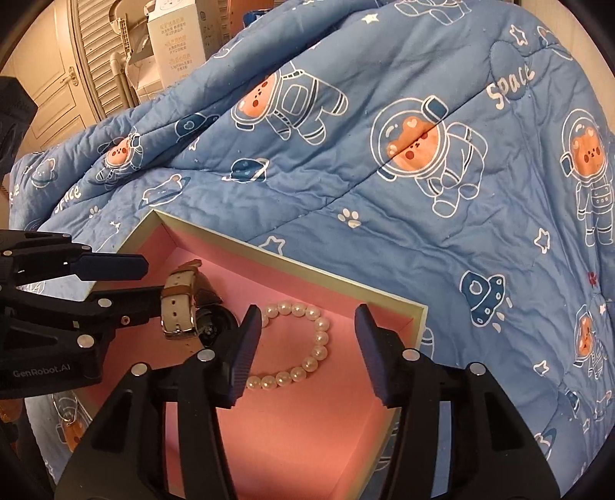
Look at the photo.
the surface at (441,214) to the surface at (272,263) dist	13.9 centimeters
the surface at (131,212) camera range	21.1 centimeters
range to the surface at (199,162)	24.1 centimeters
